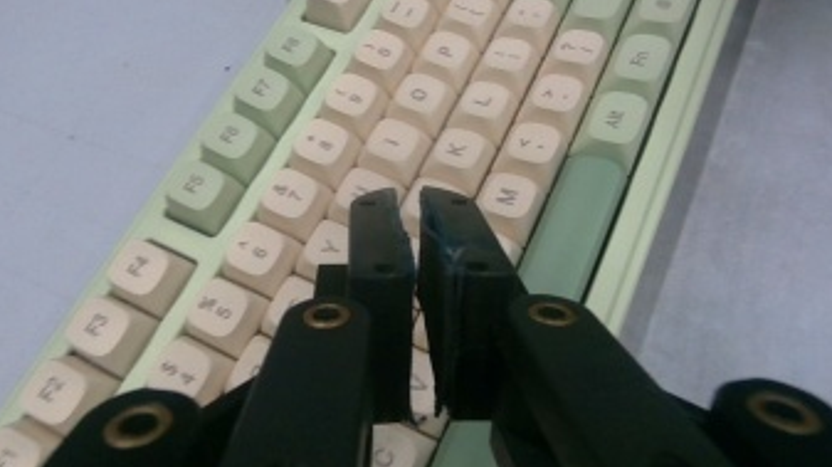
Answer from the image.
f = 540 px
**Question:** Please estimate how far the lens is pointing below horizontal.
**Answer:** 61 deg.

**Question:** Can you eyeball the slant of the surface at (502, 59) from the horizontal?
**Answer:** 2 deg.

